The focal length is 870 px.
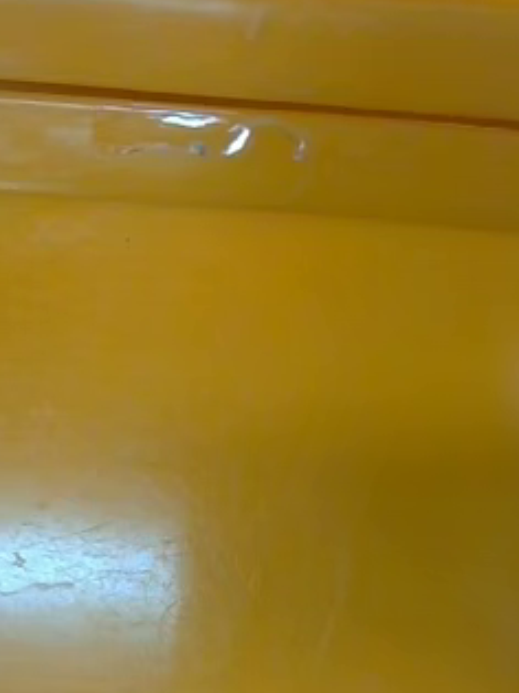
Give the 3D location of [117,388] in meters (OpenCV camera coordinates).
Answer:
(-0.035, 0.010, 0.212)

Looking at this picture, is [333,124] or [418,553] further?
[418,553]

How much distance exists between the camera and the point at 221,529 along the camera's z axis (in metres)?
0.229

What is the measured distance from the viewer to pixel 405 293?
20.4cm

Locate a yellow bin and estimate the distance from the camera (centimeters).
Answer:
[260,416], 21.6 centimeters

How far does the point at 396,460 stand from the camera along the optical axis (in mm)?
221

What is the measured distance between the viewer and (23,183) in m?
0.130

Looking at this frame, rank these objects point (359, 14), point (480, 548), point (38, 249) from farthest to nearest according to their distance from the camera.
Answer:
point (480, 548) > point (38, 249) > point (359, 14)

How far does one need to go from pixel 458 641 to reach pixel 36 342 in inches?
5.64

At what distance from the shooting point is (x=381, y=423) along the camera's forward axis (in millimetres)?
217

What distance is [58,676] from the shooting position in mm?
249

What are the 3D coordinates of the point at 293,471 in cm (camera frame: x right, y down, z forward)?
(0.9, 3.2, 22.2)

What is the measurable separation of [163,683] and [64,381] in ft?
0.328

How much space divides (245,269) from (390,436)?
5.7cm

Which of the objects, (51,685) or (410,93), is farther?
(51,685)

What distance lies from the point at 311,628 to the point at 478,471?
66mm

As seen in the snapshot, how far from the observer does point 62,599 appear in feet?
0.780

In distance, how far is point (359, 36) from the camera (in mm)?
121
